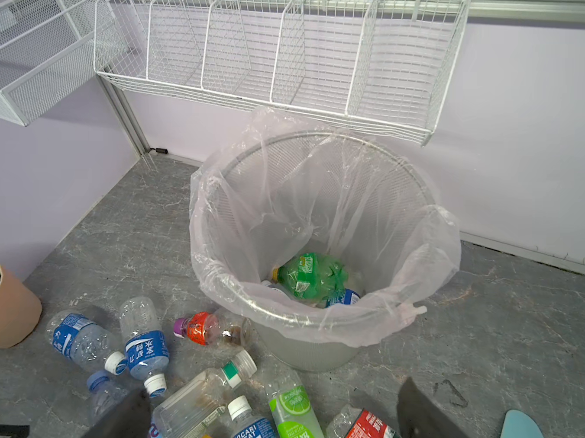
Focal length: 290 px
Along the approach axis only, how far from the fingertips to the green bottle located at (x=310, y=276)?
The forward offset of the green bottle located at (x=310, y=276) from the gripper's fingertips along the gripper's axis is 38.1cm.
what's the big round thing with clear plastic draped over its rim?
It's a trash bin with a plastic liner.
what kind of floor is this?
It's a grey floor with a worn, stone-like look.
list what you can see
A lined bin, plastic bottles inside it and on the floor, white wire baskets on the wall, and part of a tan object at the left edge.
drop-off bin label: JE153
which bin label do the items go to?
JE153
